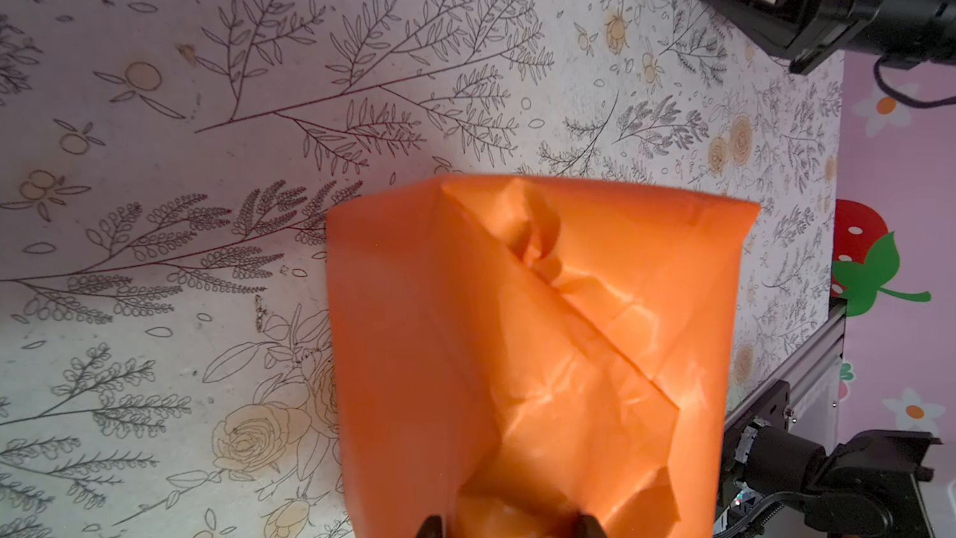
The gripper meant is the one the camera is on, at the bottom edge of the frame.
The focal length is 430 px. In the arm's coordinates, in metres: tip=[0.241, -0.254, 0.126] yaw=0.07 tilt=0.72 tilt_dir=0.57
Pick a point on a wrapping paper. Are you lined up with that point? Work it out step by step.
Wrapping paper: pixel (545, 344)
Spot straight below the gripper: (515, 531)
Error right in the image ≈ -0.005 m (measured parallel to the ground, though from here the point appears right of the landing spot)
Error up in the image ≈ 0.043 m
Image right, in the arm's axes = (cos(yaw), sin(yaw)) = (cos(0.07), sin(0.07)) = (0.998, 0.070)
Image up, in the arm's axes = (-sin(yaw), cos(yaw)) = (-0.070, 0.998)
Move = error right × image right + error up × image up = -0.005 × (0.998, 0.070) + 0.043 × (-0.070, 0.998) = (-0.008, 0.043) m
New position = tip + move = (0.241, -0.254) + (-0.008, 0.043) = (0.233, -0.211) m
Distance to move = √((-0.008)² + 0.043²) = 0.044 m
Lined up (within 0.02 m)? 0.044 ≥ 0.02, so no
